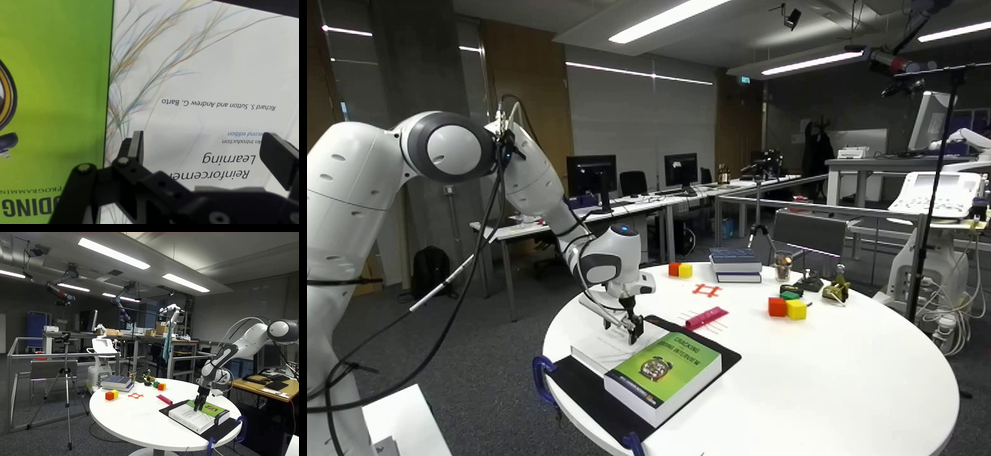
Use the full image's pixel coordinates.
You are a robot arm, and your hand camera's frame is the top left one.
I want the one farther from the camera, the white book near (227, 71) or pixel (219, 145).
Pixel (219, 145)
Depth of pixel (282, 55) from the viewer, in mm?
172 millimetres
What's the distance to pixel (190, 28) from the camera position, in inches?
5.8 inches
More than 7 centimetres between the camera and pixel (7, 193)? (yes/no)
Yes
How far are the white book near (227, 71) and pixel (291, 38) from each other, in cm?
5.7 centimetres
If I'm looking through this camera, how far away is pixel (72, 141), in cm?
16.0 centimetres
